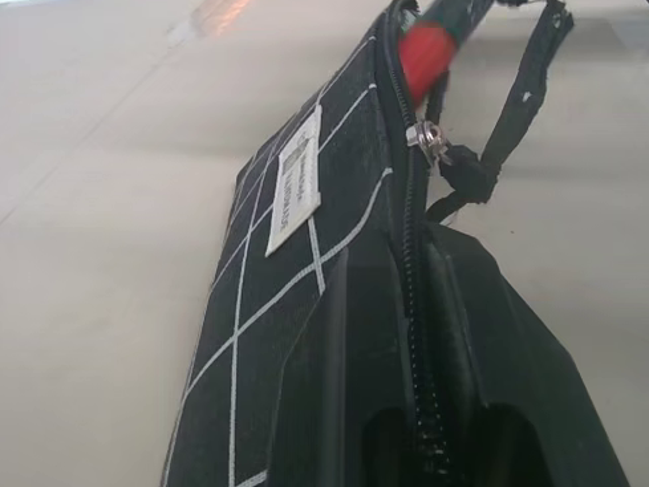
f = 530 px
[INFO] depth reading for the white label at pixel 293,179: 174 mm.
[INFO] distance the white label at pixel 293,179 to the point at 167,130: 215 mm.
[INFO] distant one of the point at 220,150, the point at 319,153: The point at 220,150.
[INFO] nearer the camera, the point at 167,130 or the point at 98,475: The point at 98,475.
